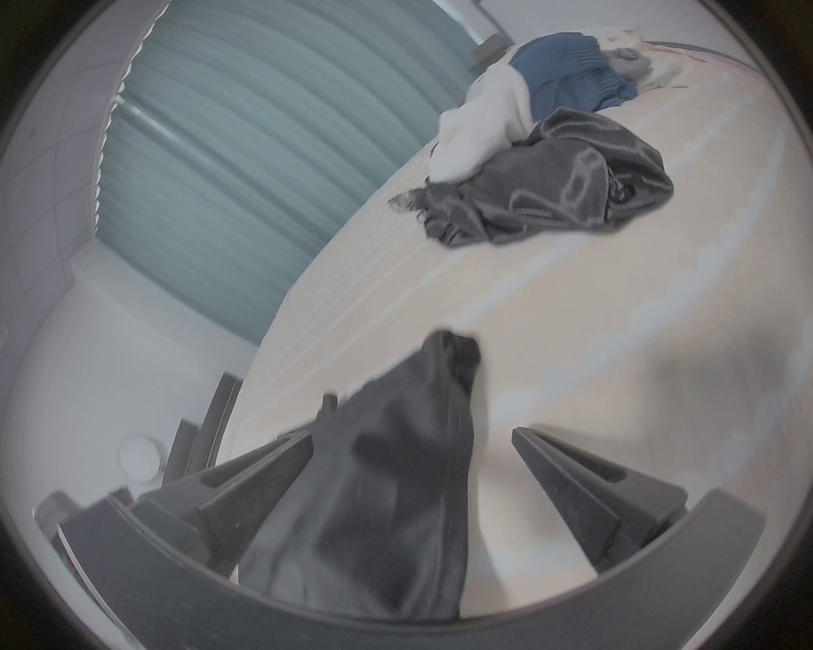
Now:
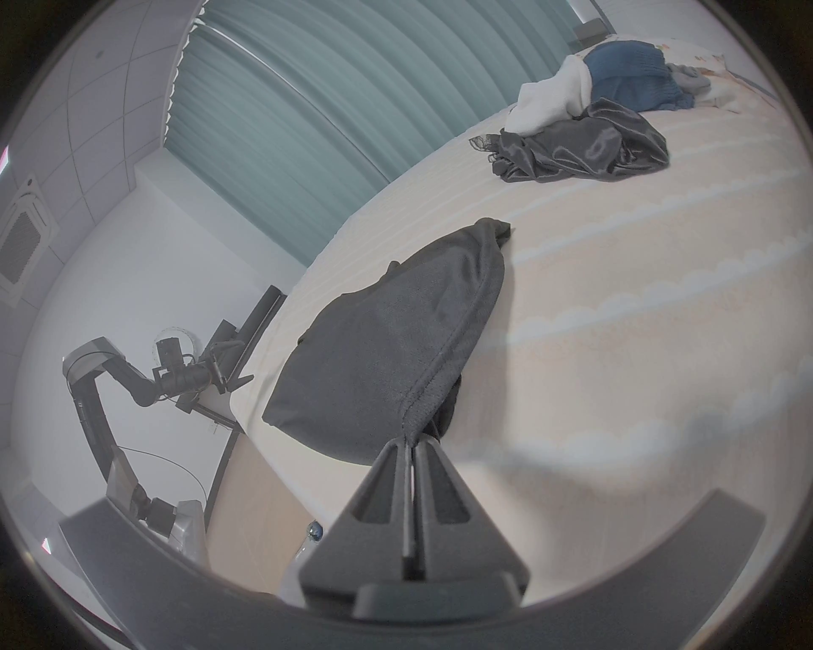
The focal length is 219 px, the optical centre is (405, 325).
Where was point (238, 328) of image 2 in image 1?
[199, 425]
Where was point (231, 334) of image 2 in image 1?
[193, 433]
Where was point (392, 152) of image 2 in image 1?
[320, 215]
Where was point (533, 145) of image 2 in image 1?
[475, 194]
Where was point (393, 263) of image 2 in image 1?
[329, 398]
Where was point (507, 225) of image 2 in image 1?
[470, 341]
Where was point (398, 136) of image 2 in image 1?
[322, 198]
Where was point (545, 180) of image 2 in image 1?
[505, 243]
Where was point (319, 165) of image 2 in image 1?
[250, 241]
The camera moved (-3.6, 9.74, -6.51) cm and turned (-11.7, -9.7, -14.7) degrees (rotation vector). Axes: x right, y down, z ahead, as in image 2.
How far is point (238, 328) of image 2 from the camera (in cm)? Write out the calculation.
In image 1: (199, 425)
Lens distortion: too large to triangulate
Depth ≈ 206.8 cm
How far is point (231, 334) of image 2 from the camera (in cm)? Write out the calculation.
In image 1: (193, 433)
Lens distortion: too large to triangulate
Depth ≈ 196.9 cm
